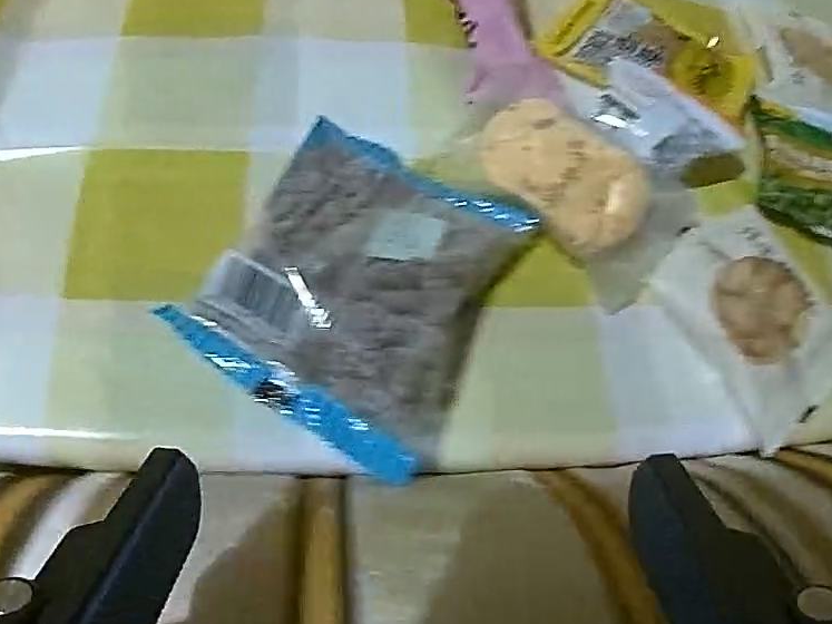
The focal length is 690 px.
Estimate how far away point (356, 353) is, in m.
0.18
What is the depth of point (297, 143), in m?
0.23
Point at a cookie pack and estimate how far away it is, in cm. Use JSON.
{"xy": [561, 175], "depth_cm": 21.6}
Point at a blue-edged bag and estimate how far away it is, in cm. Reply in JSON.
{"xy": [351, 275], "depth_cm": 18.3}
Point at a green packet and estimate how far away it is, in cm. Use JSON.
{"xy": [803, 175], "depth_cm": 24.8}
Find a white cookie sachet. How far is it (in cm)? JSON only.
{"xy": [757, 305], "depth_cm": 21.3}
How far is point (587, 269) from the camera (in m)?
0.22
